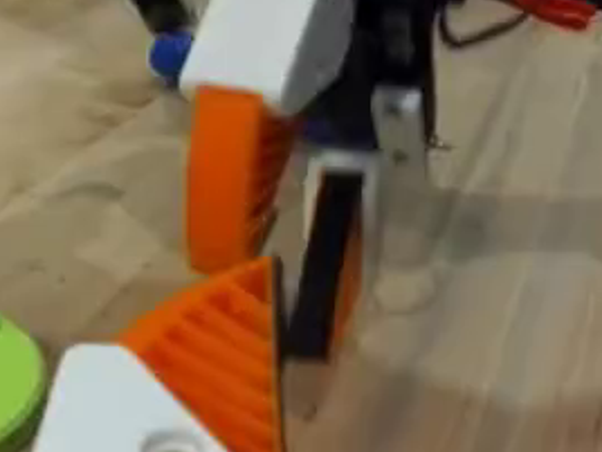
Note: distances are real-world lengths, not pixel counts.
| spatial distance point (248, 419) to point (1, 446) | 21.6 cm |
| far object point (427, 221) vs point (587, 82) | point (587, 82) |
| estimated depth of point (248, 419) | 14.2 cm |
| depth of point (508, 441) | 38.3 cm |
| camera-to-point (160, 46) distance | 60.1 cm |
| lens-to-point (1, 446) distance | 31.9 cm |
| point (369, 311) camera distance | 44.3 cm |
